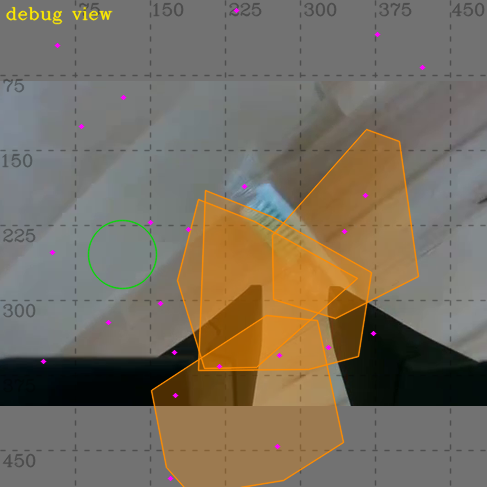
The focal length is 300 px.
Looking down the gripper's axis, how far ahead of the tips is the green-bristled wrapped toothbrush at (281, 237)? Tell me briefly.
0.8 inches forward.

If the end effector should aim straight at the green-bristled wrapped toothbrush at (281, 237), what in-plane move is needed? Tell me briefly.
Shift 0.2 inches to the left and 0.7 inches up.

